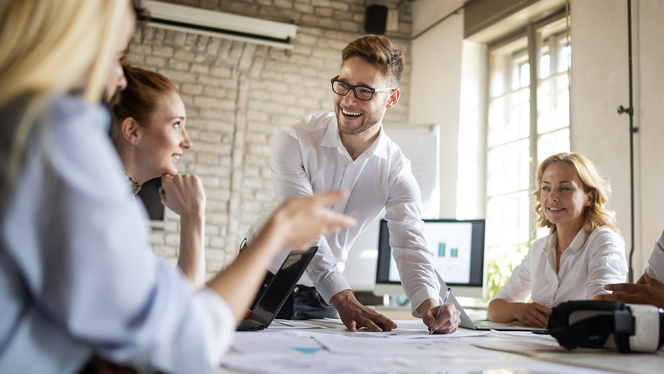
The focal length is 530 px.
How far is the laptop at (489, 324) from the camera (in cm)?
180.3
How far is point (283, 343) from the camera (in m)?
1.025
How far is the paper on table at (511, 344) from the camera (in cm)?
123.0
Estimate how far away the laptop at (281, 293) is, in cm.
145.6
